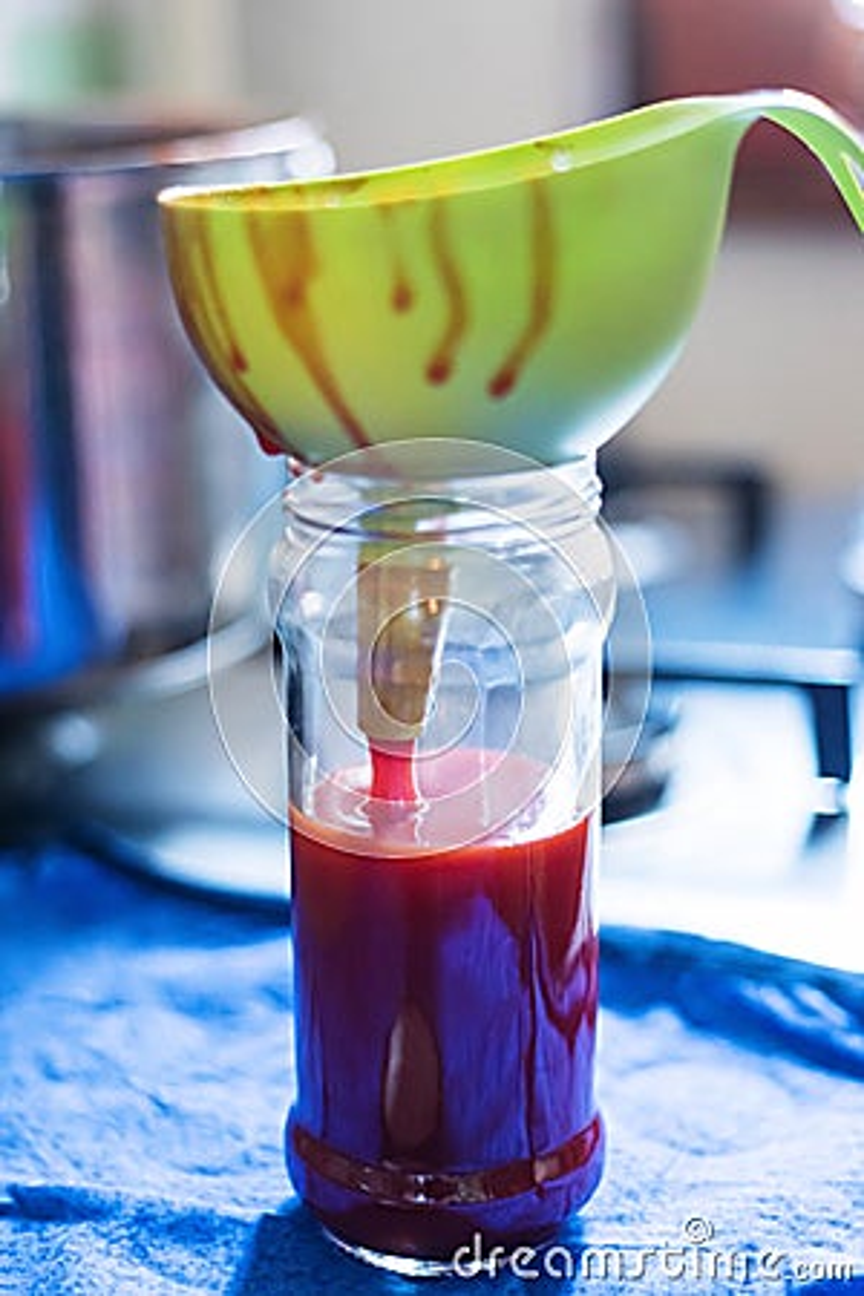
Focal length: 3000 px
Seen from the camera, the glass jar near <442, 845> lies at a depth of 59.1 cm.
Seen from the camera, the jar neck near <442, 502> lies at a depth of 58.1 cm.
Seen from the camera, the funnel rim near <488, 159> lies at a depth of 55.4 cm.
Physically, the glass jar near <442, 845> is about 16.5 cm in length.
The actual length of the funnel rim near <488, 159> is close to 12.1 cm.
